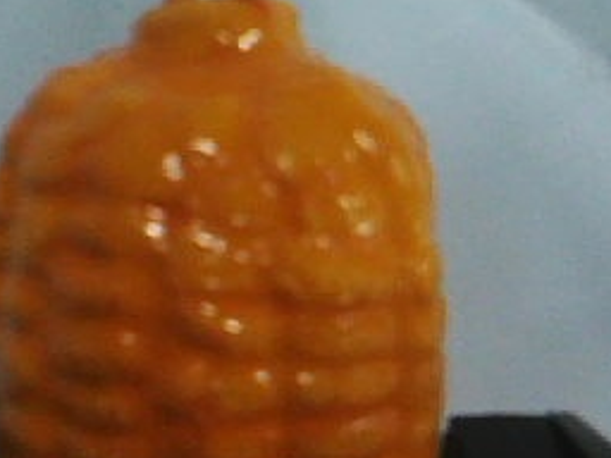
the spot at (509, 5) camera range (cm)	16.7
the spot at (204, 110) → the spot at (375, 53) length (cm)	6.1
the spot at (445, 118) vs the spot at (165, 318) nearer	spot at (165, 318)
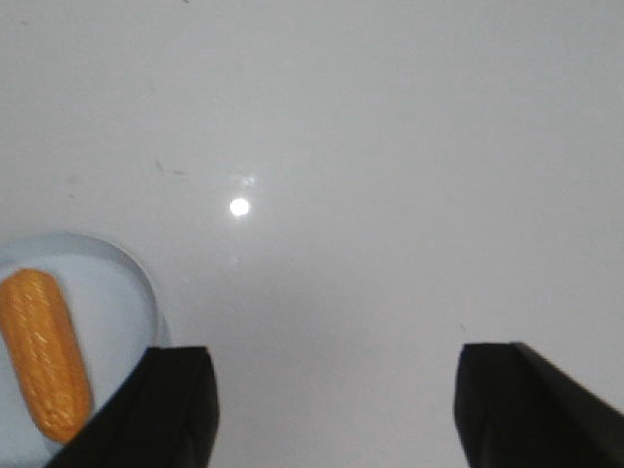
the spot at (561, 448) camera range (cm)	8.0
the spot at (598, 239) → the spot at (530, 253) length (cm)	6.2
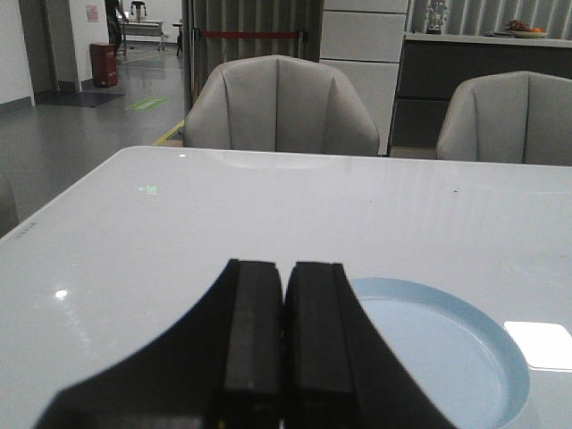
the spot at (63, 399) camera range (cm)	6.1
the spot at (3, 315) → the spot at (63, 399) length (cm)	42.1
